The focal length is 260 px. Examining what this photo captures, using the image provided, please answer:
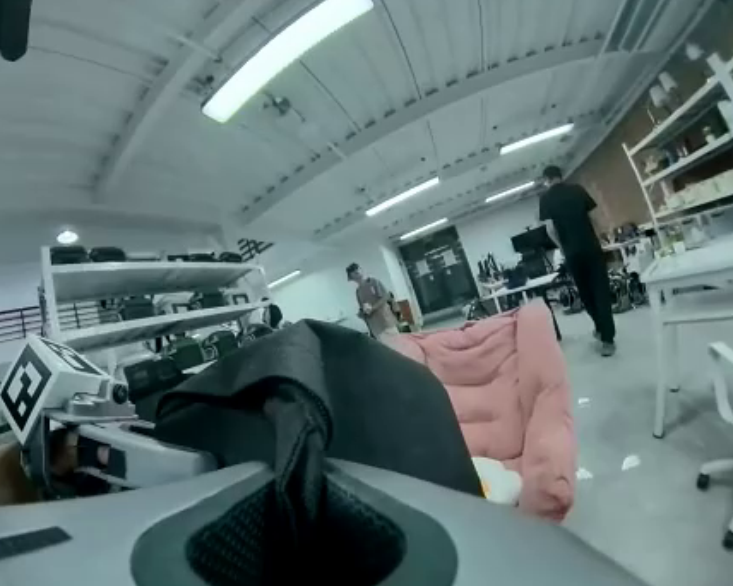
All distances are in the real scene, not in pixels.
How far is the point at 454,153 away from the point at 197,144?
3.813 meters

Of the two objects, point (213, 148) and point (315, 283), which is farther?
point (315, 283)

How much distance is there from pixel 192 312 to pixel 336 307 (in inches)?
147.59

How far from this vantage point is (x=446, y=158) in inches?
168.31

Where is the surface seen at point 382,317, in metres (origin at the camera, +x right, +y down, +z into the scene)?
(0.204, 0.302, 3.222)

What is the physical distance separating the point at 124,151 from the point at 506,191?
22.281ft

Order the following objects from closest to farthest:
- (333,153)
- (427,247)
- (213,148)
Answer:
(213,148)
(333,153)
(427,247)

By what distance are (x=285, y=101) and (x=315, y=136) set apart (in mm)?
1105

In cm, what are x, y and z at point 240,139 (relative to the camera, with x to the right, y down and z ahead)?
(-114.8, -156.6, 220.8)

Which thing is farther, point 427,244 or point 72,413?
point 427,244

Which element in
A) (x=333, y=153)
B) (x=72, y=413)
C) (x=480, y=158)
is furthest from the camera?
(x=480, y=158)

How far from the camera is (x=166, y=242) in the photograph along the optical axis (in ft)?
8.092

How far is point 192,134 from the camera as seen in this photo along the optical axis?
182.7 centimetres

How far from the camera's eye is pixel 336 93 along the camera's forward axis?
2190 millimetres

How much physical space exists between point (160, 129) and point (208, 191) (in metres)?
1.111

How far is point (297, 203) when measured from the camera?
150.67 inches

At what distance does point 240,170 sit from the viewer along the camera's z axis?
261.9 cm

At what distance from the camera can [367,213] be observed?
422.2 centimetres

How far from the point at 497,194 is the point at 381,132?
4199 millimetres

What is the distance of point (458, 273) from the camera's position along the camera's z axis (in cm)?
622.9

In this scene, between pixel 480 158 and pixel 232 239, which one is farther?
pixel 480 158

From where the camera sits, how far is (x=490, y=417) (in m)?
0.879

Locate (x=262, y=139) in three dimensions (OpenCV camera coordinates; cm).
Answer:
(-97.1, -160.9, 235.5)
